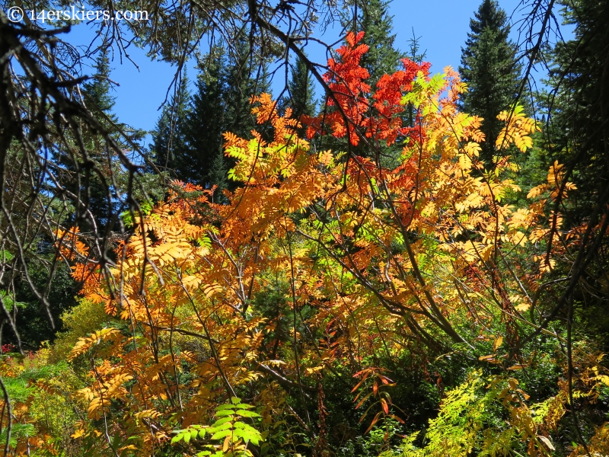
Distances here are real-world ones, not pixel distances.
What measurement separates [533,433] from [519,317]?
1.16m

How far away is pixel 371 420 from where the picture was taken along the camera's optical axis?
10.3 feet

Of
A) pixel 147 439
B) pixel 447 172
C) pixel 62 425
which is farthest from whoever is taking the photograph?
pixel 62 425

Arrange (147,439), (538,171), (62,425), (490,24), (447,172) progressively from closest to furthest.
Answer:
(147,439)
(447,172)
(62,425)
(538,171)
(490,24)

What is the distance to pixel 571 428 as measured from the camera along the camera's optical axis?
2668 millimetres

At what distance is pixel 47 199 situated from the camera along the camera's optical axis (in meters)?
3.42

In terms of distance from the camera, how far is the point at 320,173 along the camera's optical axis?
3.07 metres

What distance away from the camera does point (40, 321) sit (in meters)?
17.5

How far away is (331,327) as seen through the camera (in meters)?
4.59

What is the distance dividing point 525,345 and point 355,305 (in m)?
1.54

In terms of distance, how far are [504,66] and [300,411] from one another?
3.07 m

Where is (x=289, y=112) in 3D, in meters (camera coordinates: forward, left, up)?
(3.34, 0.12, 0.95)

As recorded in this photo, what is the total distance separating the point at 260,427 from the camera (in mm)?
2904

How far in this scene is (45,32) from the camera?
556mm

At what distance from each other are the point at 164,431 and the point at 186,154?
18380 millimetres

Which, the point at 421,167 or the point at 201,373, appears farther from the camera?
the point at 421,167

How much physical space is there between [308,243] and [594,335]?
104 inches

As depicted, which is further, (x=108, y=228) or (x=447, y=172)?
(x=447, y=172)

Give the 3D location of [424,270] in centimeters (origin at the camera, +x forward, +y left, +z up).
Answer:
(452, -133, -46)

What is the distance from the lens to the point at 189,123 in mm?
17719

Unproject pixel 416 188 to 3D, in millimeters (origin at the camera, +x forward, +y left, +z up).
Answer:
(2900, -799, 284)

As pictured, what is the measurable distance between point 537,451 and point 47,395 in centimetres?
564

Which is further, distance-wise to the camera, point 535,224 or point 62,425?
point 62,425
